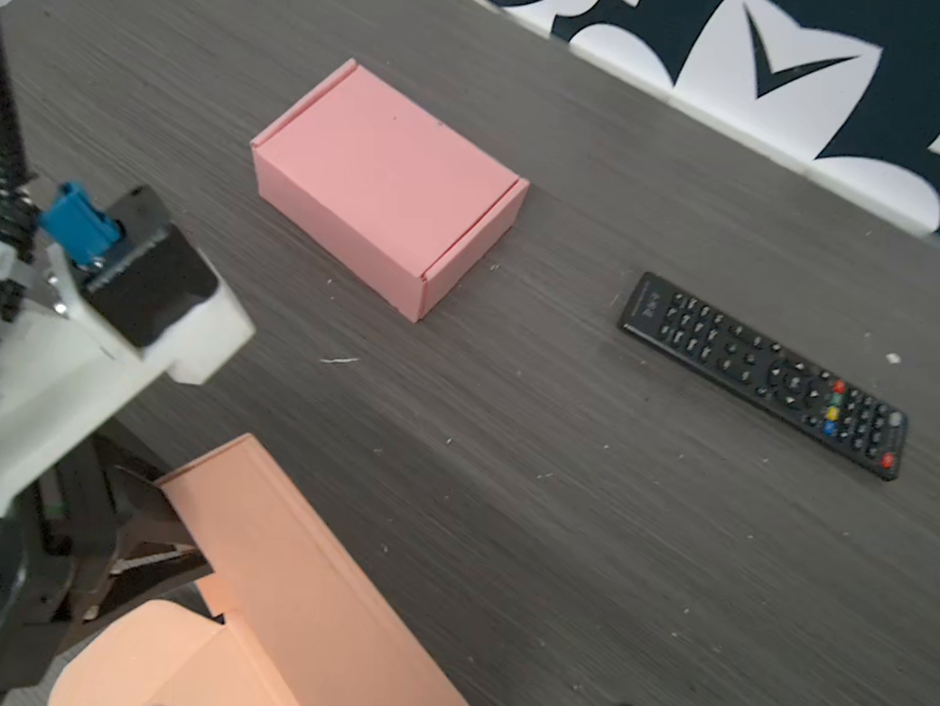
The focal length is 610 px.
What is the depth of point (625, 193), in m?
0.444
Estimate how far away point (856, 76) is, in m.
0.432
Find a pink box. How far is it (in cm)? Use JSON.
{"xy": [368, 171], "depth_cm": 39.2}
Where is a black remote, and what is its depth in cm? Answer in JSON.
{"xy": [675, 322], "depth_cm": 37.4}
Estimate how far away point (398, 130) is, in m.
0.406
